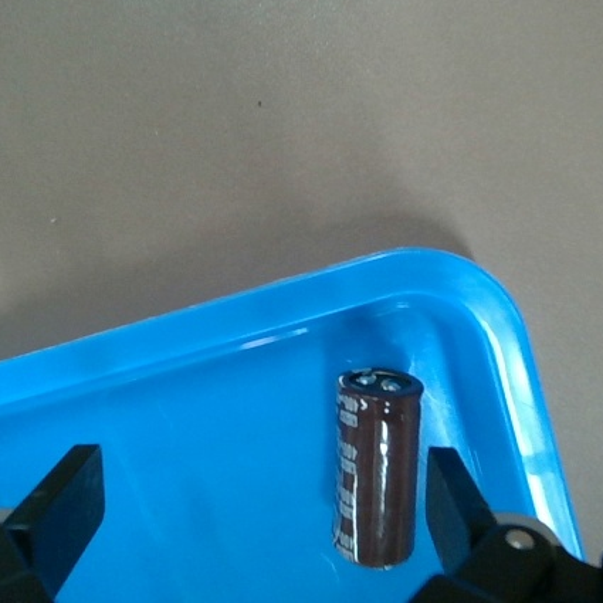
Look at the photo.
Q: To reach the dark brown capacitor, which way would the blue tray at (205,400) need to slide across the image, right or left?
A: right
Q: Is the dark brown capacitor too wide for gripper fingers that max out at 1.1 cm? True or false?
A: True.
